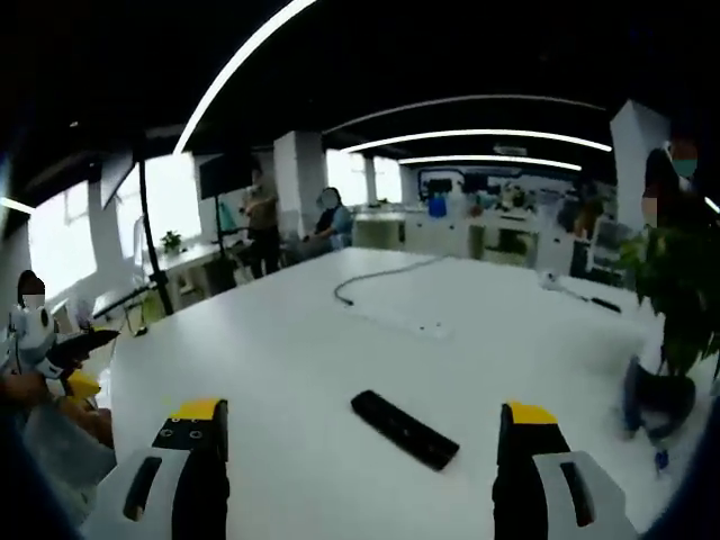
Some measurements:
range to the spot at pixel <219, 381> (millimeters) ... 335
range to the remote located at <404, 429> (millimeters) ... 240
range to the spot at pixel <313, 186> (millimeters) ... 3846
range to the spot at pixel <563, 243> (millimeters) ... 1676
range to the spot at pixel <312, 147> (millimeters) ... 3647
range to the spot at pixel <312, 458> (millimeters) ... 216
